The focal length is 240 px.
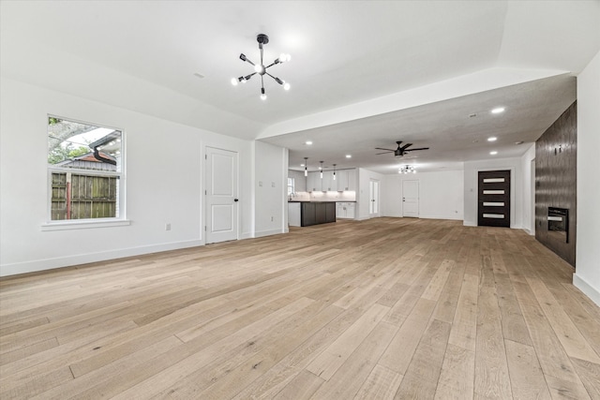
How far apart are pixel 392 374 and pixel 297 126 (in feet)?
15.2

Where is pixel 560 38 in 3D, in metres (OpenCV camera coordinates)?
(2.52, -1.56, 2.31)

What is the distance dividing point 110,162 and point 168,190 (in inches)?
38.5

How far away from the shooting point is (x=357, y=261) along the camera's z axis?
12.1ft

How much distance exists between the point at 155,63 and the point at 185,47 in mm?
626

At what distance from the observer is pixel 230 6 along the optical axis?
215 centimetres

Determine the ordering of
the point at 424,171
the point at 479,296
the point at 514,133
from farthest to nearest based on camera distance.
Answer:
the point at 424,171, the point at 514,133, the point at 479,296

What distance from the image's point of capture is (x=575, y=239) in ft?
10.8

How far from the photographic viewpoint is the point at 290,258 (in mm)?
3926

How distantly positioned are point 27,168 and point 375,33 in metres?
4.61

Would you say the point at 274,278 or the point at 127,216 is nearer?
the point at 274,278

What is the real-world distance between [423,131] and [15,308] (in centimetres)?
656

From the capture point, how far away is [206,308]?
6.97ft

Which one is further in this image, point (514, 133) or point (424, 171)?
point (424, 171)

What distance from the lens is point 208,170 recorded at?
17.3ft

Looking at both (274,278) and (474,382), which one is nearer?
(474,382)

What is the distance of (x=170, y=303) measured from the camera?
2236 millimetres

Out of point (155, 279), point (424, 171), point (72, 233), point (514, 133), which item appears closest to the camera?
point (155, 279)

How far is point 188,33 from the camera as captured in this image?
250 centimetres

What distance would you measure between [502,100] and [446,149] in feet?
12.3

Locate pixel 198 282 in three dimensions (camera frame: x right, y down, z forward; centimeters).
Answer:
(-119, 96, 279)

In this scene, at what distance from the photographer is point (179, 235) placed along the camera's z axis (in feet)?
15.6

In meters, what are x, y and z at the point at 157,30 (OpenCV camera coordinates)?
(-1.47, -1.74, 2.46)
